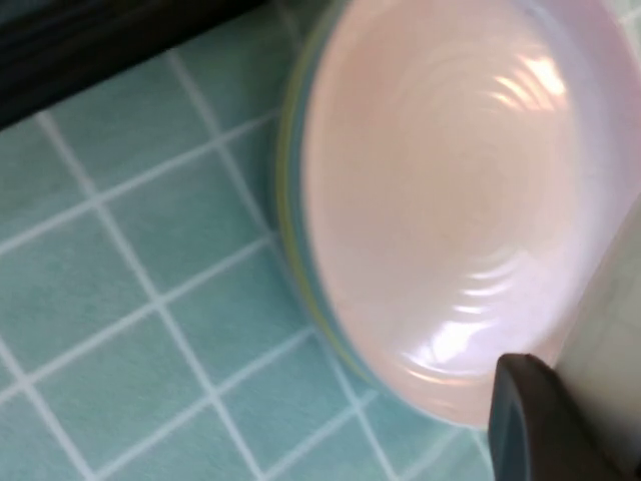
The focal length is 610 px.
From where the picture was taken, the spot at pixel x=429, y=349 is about 0.270 m away.
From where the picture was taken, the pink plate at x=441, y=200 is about 0.275 m away.
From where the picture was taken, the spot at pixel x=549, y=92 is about 0.303 m away.
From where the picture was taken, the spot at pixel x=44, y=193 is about 0.223 m away.
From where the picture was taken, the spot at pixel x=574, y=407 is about 0.095 m away.
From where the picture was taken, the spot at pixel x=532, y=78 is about 0.299 m away.
